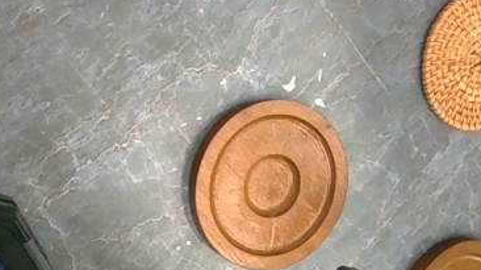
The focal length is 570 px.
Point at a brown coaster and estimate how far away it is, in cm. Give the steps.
Position in the image: (270, 165)
Endpoints: (271, 100), (271, 269)
Apparent size = 269 - 100 = 169 px
Physical size ≈ 10.7 cm
Depth = focal length × physical size / apparent size = 570 × 10.7 / 169 = 36.1 cm
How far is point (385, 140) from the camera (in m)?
0.395
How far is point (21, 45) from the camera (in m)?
0.301
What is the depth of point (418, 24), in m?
0.384
